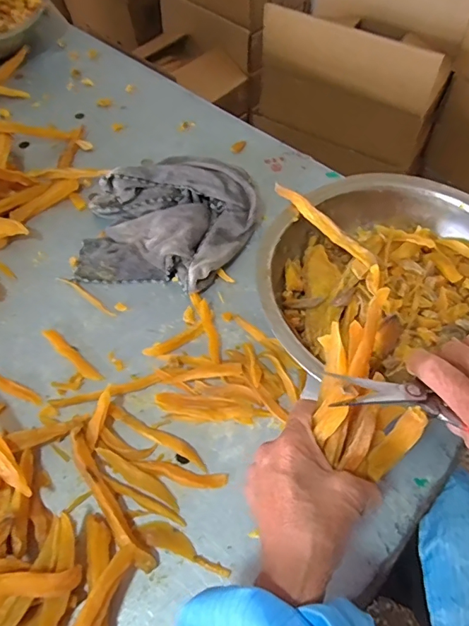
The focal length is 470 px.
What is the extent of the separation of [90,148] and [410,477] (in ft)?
1.965

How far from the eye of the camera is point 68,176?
62.7cm

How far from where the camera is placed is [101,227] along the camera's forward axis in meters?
0.599

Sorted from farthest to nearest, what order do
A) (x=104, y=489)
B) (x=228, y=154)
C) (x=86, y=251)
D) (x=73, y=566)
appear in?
1. (x=228, y=154)
2. (x=86, y=251)
3. (x=104, y=489)
4. (x=73, y=566)

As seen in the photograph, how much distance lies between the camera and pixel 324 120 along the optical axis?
1.181m

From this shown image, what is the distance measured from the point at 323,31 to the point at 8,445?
3.301 feet

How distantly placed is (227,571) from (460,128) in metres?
1.221

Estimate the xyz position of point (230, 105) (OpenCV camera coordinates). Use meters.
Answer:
(-0.013, -0.690, 1.564)

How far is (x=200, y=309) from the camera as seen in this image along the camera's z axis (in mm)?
525

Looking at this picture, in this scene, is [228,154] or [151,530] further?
[228,154]

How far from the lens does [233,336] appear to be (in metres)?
0.524

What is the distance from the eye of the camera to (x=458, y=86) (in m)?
1.157

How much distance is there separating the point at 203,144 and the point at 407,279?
0.367 metres

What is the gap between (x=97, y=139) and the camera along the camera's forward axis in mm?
705

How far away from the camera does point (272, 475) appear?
32.2cm

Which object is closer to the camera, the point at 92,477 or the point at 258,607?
the point at 258,607

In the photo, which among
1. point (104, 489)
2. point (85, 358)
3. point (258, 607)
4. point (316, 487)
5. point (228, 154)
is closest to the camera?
point (258, 607)

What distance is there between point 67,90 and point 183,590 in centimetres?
74.1

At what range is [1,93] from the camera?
73.5 cm

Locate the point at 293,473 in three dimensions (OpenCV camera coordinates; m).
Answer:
(0.039, 0.106, 0.310)

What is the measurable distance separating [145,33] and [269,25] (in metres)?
0.985

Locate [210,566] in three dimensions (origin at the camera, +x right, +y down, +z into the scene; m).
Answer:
(-0.021, 0.215, 0.400)

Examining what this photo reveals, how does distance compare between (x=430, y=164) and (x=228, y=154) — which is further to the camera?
(x=430, y=164)
